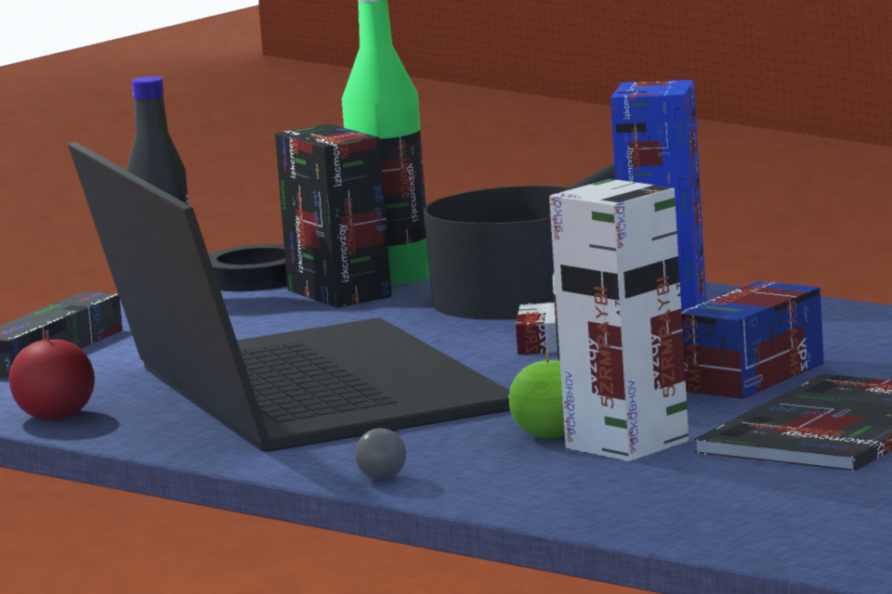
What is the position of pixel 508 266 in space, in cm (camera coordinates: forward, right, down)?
(370.2, 6.0, -2.9)

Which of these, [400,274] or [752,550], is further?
[400,274]

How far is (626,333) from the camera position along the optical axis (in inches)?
125.39

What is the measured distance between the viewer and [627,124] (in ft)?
11.939

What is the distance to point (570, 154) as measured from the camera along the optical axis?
7644 millimetres

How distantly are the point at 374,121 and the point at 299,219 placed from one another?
0.404 feet

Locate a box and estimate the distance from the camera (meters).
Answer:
(62, 322), 3.691 meters

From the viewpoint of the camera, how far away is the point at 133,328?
3607mm

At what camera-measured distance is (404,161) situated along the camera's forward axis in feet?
12.690

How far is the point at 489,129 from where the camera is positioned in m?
7.954

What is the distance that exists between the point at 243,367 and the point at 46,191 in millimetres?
4409

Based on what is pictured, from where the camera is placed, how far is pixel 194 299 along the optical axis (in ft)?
10.930

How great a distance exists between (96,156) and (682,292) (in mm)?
579

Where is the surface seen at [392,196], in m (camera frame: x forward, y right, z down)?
(3.870, -0.053, -0.101)

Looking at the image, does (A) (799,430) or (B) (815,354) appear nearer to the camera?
(A) (799,430)

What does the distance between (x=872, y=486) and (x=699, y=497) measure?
5.41 inches

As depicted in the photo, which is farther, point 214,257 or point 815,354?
point 214,257

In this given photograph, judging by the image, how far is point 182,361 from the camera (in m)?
3.469
